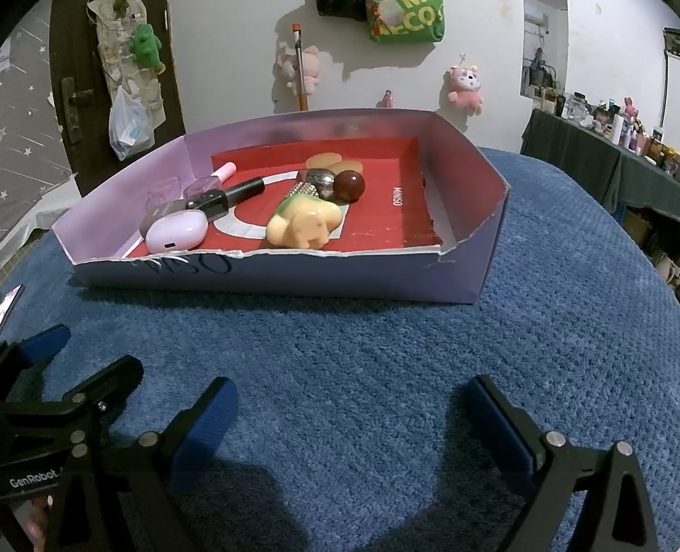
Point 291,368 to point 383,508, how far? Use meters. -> 0.073m
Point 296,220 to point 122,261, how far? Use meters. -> 0.112m
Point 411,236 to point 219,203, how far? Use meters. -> 0.169m
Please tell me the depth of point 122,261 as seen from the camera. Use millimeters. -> 139mm
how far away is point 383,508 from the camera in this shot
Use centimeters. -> 7.5cm
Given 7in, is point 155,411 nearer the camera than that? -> yes
